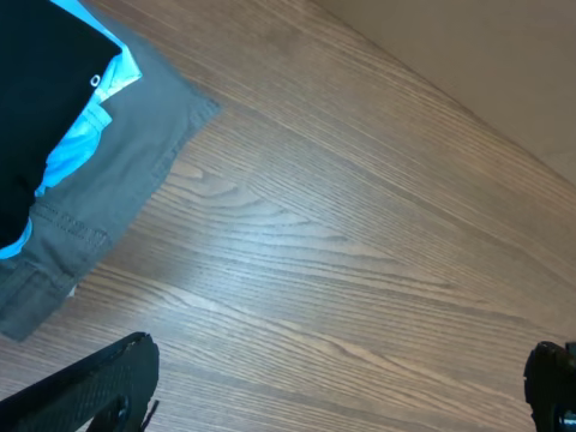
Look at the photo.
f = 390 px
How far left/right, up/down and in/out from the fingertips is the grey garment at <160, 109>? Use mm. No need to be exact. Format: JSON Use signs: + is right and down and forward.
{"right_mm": -162, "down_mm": -7, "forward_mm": 277}
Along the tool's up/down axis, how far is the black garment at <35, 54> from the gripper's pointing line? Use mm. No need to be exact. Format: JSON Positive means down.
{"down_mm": -56}
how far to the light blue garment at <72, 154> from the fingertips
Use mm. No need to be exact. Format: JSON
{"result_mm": 316}
